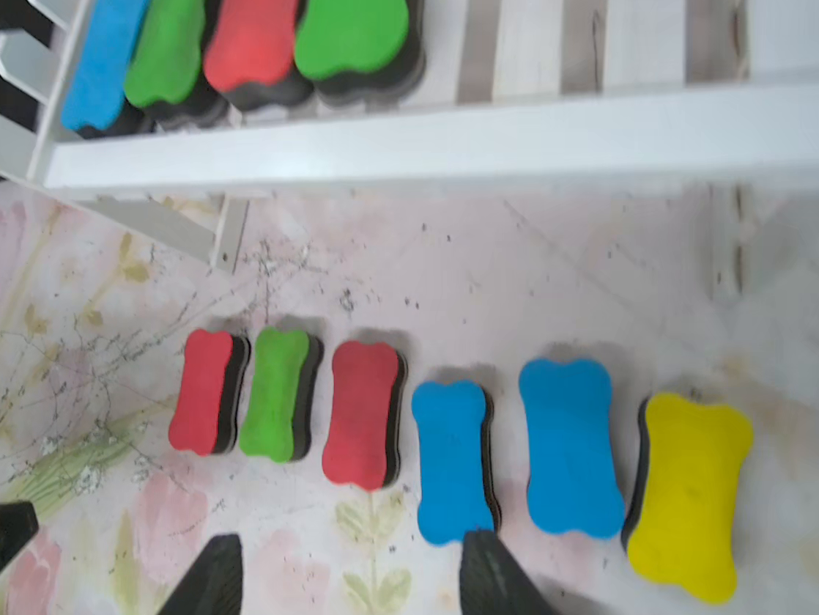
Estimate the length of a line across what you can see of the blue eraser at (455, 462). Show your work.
Real size ≈ 3.3 cm
Edges: (421, 464), (490, 460)
Size in pixels = √((490 - 421)² + (464 - 460)²) = 69 px
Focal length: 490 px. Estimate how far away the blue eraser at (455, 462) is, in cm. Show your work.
Distance = focal length × real size / size in pixels = 490 × 3.3 / 69 = 23.4 cm
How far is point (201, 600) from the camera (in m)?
0.07
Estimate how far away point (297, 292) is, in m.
0.32
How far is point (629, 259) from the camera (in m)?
0.25
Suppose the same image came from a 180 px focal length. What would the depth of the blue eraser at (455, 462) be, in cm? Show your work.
Distance = focal length × real size / size in pixels = 180 × 3.3 / 69 = 8.6 cm
